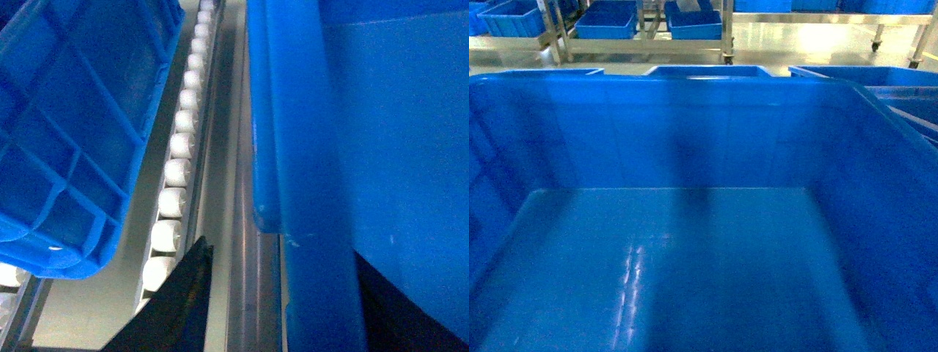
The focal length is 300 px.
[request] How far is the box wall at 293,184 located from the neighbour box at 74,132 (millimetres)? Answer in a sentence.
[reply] The 3D distance between the box wall at 293,184 and the neighbour box at 74,132 comes to 199 millimetres.
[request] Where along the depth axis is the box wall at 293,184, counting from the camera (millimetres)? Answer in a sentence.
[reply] Along the camera's viewing axis, the box wall at 293,184 is 65 millimetres out.
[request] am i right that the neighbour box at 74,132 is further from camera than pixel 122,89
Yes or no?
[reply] No
